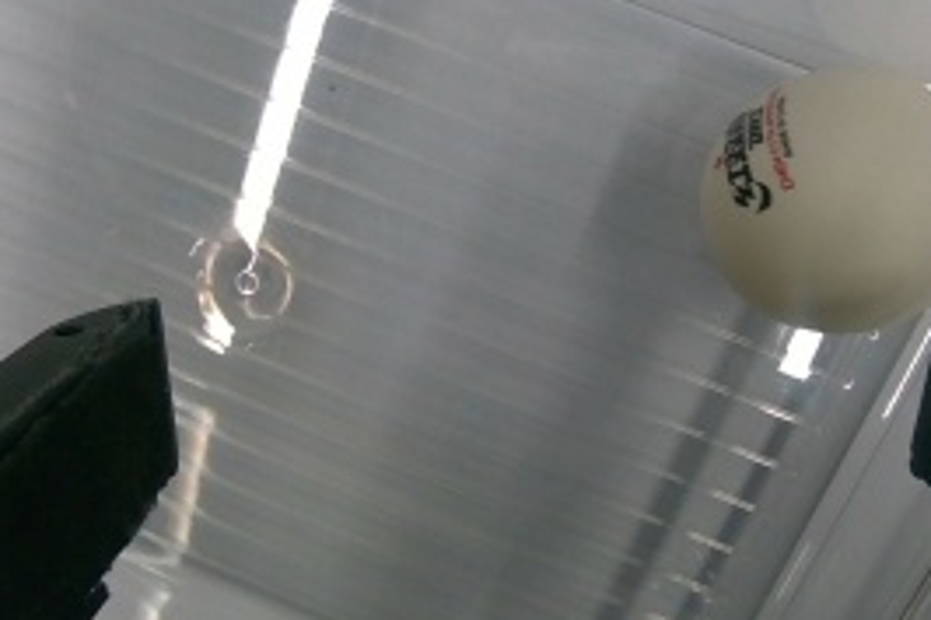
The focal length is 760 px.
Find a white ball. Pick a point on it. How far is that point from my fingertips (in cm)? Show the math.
Where the fingertips would meet: pixel (540, 327), depth ~ 11.4 cm
White ball: pixel (848, 180), depth ~ 10.2 cm
Forward = object depth - fingertip depth = 10.2 - 11.4 = -1.2 cm
Right of the fingertips ~ 4.1 cm
Down from the fingertips ~ -2.0 cm
Distance = sqrt(forward**2 + right**2 + down**2) = sqrt((-1.2)**2 + 4.1**2 + (-2.0)**2) = 4.7 cm
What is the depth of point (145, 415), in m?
0.08
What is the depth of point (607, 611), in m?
0.17
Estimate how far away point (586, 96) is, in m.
0.14
